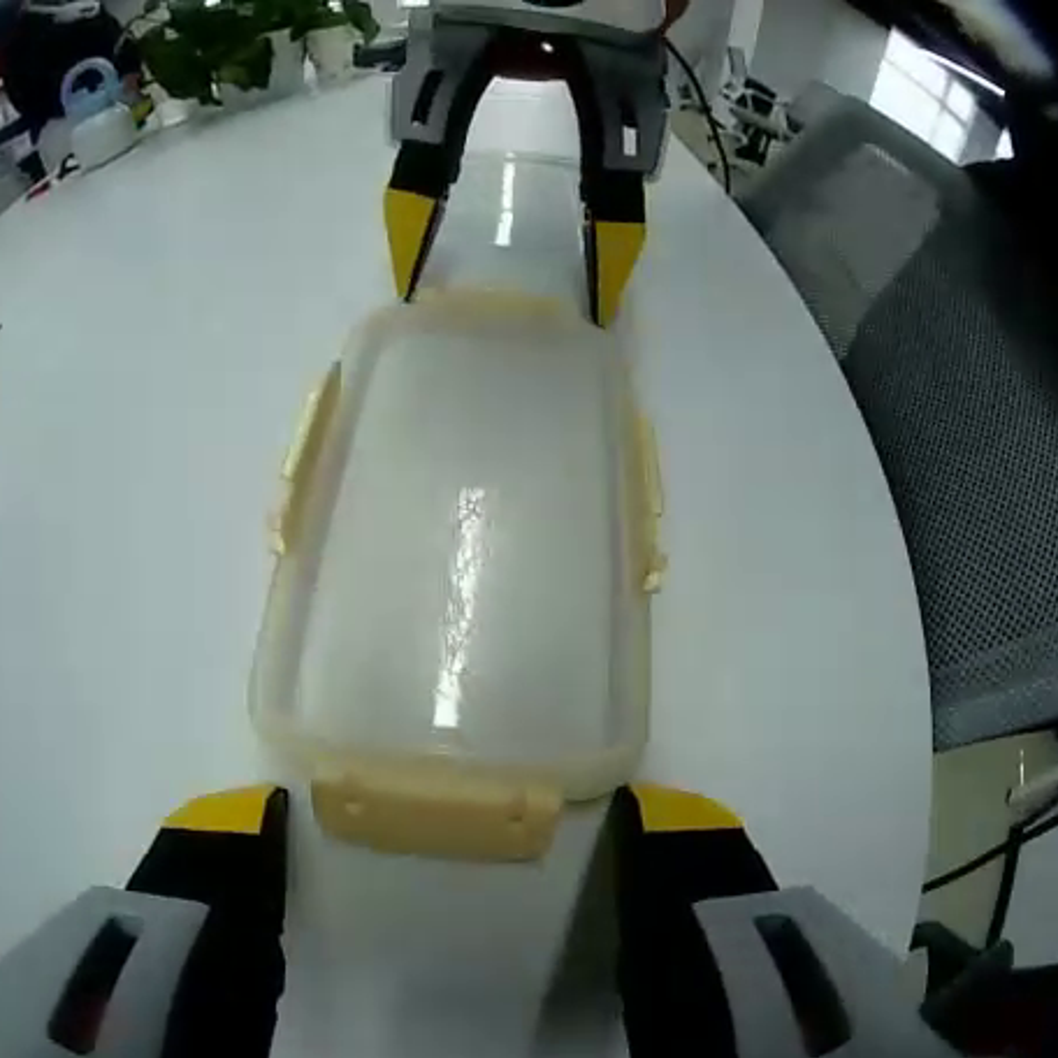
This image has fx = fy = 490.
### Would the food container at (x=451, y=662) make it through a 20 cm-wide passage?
yes

